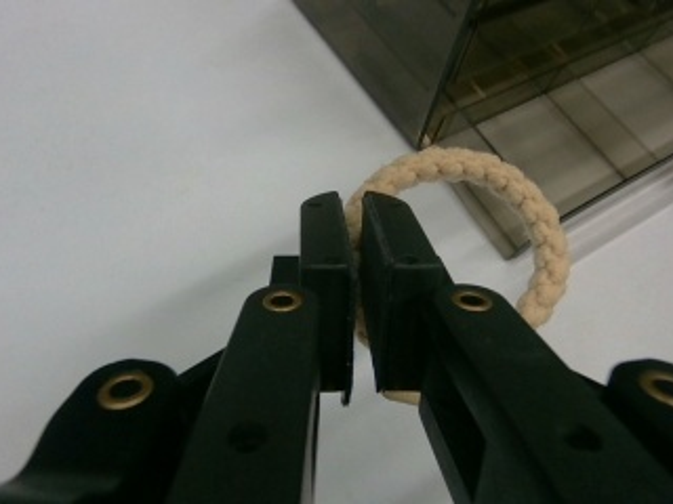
depth excess of the surface at [617, 143] over the surface at [150, 255] = 1.8in
depth excess of the surface at [146, 238] over the surface at [394, 313] = 4.2in
distance camera to the surface at [644, 257] = 8.1in
